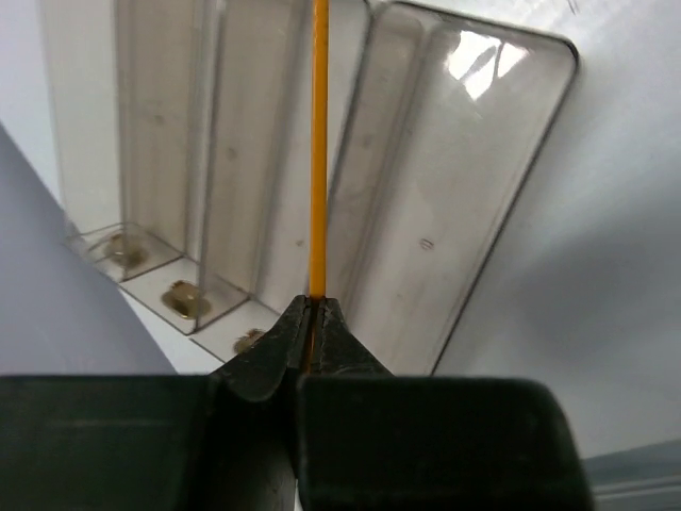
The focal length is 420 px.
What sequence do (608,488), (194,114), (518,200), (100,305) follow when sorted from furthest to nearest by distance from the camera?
1. (100,305)
2. (194,114)
3. (608,488)
4. (518,200)

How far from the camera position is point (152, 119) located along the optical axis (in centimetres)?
33.3

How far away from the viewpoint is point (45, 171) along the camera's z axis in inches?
17.91

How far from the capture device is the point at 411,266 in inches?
10.18

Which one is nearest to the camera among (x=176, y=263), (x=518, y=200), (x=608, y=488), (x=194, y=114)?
(x=518, y=200)

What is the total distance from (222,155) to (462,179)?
17.6 centimetres

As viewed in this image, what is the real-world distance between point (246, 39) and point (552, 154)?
0.195 m

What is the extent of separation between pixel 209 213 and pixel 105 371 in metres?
0.239

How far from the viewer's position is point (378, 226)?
0.855 feet

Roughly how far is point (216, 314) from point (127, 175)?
0.542 ft

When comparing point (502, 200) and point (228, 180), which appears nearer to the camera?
point (502, 200)

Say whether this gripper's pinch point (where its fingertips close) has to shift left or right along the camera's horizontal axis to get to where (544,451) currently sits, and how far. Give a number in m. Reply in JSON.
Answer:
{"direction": "right", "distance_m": 0.021}

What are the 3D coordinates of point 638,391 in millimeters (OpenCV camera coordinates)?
(159, 68, 214)

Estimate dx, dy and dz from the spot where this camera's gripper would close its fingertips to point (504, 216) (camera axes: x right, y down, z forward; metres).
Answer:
(0.096, -0.039, 0.070)

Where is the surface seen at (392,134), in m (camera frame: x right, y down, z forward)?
(0.034, -0.070, 0.235)

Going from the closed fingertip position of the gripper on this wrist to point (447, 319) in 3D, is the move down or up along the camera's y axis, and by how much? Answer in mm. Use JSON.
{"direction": "down", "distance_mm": 21}

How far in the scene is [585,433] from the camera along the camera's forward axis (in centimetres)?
23.7

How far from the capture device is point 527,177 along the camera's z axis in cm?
20.7

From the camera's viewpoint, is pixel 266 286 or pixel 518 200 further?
pixel 266 286

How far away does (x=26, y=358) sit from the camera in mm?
408

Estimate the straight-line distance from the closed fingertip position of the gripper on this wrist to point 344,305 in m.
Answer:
0.148

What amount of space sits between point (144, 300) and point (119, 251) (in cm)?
6.6

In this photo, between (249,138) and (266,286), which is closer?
(249,138)

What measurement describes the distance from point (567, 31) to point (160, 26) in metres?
0.263

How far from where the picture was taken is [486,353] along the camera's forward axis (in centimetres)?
25.3

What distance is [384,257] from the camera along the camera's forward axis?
266 mm

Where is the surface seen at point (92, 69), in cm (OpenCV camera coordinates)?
(-20.6, -16.3, 35.4)
